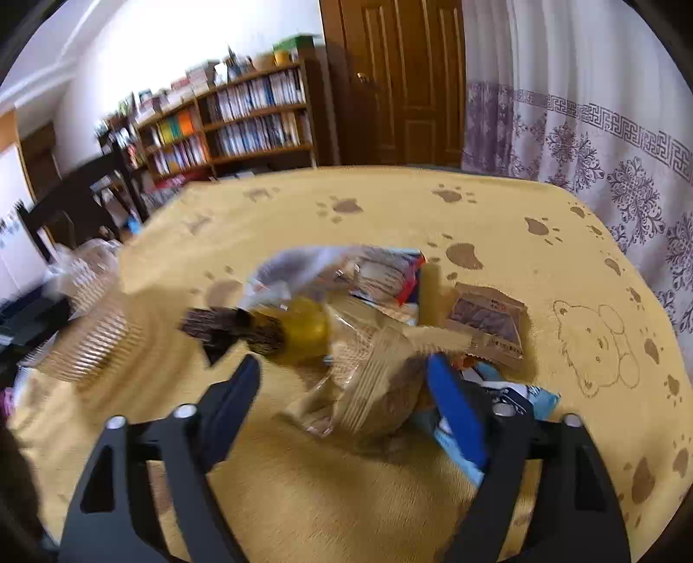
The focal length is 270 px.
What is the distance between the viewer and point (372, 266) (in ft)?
0.61

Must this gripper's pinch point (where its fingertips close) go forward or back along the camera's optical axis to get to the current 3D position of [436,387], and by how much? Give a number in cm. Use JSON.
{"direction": "back", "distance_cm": 3.5}

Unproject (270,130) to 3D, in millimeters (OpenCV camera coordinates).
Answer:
(-451, -945, 1381)

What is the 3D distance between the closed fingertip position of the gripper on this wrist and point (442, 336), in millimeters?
51

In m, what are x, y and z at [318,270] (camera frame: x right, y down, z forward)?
(-0.019, -0.011, 0.192)

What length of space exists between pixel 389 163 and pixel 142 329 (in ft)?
5.25

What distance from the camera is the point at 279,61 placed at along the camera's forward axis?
1.02m

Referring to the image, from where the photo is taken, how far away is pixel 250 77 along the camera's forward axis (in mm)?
1116

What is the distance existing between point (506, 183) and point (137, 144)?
2.68 metres

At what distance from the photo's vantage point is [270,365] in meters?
0.18

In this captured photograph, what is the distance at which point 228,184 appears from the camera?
1.472 ft

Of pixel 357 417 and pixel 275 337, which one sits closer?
pixel 357 417

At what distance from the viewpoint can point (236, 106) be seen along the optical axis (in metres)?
1.30

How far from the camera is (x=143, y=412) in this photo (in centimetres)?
15.1

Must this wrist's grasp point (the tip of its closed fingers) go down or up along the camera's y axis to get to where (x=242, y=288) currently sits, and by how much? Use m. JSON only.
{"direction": "up", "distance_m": 0.033}

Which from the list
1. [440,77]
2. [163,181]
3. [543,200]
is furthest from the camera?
[163,181]

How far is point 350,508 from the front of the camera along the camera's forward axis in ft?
0.35

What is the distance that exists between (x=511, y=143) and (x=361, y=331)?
1176mm

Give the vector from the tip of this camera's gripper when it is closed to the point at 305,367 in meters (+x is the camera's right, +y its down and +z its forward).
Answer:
(-0.028, 0.021, 0.049)

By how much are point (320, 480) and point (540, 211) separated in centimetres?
40.7

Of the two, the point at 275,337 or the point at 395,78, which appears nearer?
the point at 275,337

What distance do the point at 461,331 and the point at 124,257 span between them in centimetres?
45.2

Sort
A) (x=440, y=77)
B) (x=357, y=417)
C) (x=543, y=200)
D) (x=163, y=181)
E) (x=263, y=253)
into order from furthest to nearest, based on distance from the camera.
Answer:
(x=163, y=181), (x=440, y=77), (x=543, y=200), (x=263, y=253), (x=357, y=417)

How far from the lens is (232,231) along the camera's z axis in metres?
0.32

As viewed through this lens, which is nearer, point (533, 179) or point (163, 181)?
point (533, 179)

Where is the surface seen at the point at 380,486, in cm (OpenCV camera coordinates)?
(2.0, 11.1, 11.5)

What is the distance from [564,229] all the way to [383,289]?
292mm
